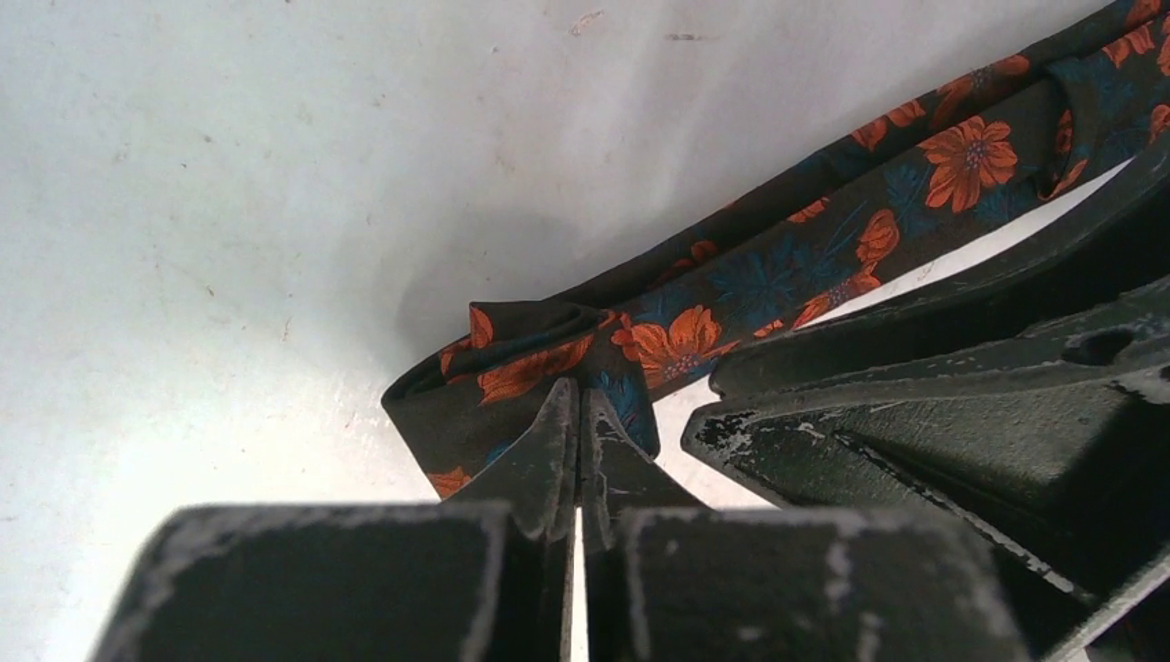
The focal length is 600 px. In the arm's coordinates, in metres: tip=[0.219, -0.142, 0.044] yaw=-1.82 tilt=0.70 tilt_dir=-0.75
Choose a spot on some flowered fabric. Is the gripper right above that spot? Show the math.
Flowered fabric: at (1025, 127)
Where the gripper would land: (533, 357)
Error right in the picture ≈ 0.184 m
Error up in the picture ≈ 0.071 m
Picture right, in the arm's axes = (cos(yaw), sin(yaw)) = (cos(-1.82), sin(-1.82)) = (-0.247, -0.969)
Picture up, in the arm's axes = (-sin(yaw), cos(yaw)) = (0.969, -0.247)
Move = error right × picture right + error up × picture up = 0.184 × (-0.247, -0.969) + 0.071 × (0.969, -0.247) = (0.023, -0.196) m
Target = tip + move = (0.219, -0.142) + (0.023, -0.196) = (0.242, -0.338) m
Length of the move = √(0.023² + (-0.196)²) = 0.197 m
Lined up (within 0.02 m)? 0.197 ≥ 0.02, so no
